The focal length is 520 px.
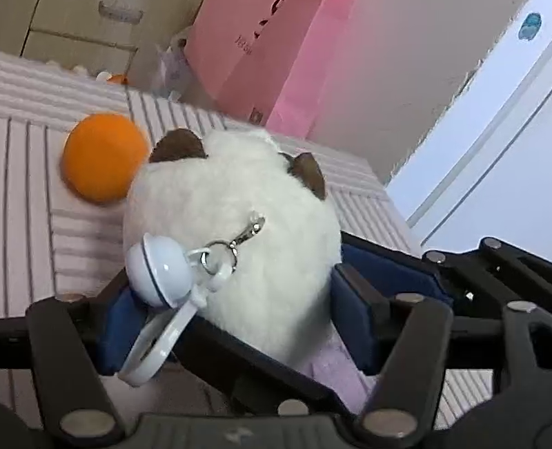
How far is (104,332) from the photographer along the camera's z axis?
103mm

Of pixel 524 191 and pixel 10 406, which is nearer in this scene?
pixel 10 406

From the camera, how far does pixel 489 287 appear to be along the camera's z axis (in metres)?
0.159

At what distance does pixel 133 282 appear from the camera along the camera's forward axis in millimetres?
122

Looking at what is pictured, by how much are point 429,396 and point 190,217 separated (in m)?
0.092

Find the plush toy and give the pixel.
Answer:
[236,246]

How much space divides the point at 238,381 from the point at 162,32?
1.068 m

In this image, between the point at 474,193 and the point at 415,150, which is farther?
the point at 474,193

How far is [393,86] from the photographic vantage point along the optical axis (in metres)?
0.629

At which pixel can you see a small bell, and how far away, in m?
[160, 273], 0.123 m

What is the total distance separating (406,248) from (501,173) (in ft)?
1.307

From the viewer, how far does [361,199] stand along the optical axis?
15.24 inches

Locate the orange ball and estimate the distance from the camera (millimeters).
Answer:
(105, 166), 213 millimeters

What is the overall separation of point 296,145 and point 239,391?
28.9 centimetres

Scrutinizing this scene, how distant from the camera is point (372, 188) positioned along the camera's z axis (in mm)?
411

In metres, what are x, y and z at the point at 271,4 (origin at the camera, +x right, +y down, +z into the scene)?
(-0.004, -0.333, 0.735)

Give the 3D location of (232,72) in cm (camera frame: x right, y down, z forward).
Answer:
(-6.8, -24.0, 78.7)

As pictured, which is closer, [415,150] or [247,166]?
[247,166]

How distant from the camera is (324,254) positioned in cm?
15.0

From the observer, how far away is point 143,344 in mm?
120
